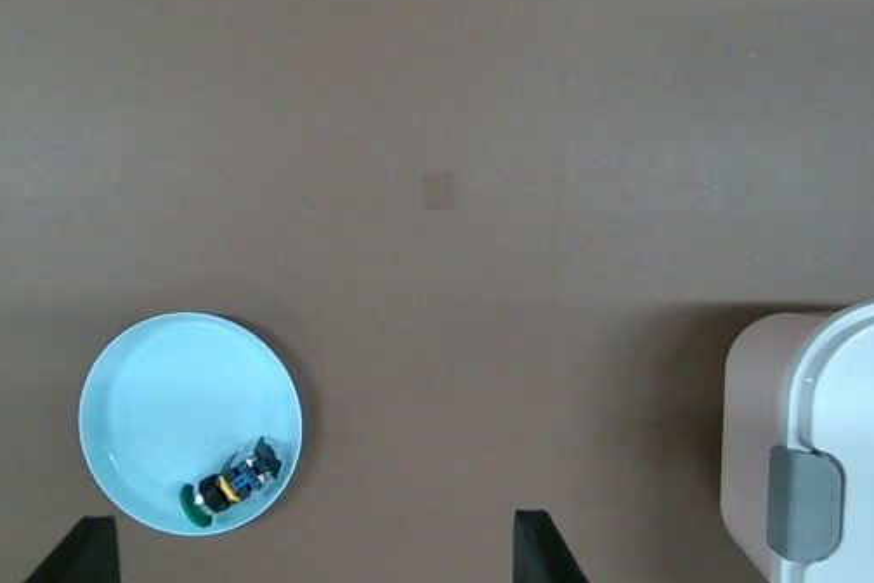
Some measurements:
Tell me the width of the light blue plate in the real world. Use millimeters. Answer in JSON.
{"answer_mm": 185}
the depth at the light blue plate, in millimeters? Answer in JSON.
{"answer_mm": 560}
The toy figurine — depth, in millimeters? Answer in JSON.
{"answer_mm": 526}
